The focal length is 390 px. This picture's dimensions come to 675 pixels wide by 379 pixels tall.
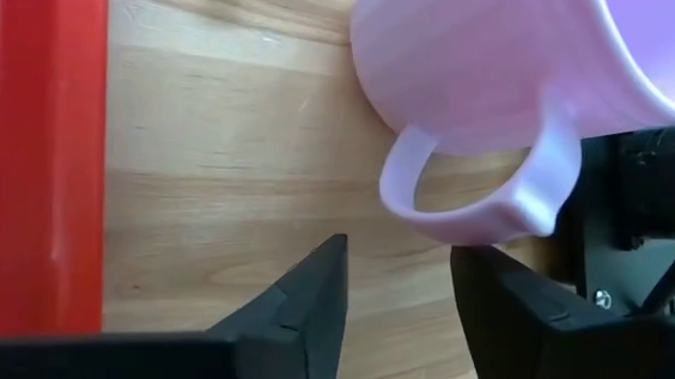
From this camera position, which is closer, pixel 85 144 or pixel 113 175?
pixel 85 144

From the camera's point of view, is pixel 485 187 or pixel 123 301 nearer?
pixel 123 301

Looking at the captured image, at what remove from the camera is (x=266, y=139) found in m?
0.131

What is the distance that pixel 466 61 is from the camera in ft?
0.307

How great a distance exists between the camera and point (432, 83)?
0.108 m

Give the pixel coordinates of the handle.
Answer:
(474, 209)

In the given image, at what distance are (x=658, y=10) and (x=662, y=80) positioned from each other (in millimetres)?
26

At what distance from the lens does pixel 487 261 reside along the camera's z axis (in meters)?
0.080

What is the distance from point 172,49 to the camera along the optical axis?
120mm

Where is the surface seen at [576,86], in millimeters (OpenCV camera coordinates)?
(50, -21, 76)

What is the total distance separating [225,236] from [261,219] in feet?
0.040

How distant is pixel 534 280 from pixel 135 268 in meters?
0.103

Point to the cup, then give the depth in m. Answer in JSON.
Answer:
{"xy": [497, 48], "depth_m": 0.085}

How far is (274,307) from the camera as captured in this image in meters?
0.065

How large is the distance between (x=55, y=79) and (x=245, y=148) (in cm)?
5.2

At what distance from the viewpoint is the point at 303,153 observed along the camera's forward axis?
0.445ft

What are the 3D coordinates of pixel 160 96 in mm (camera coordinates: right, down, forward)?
(-52, -28, 118)

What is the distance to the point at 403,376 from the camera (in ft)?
0.486

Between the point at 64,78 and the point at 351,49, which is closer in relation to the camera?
the point at 64,78
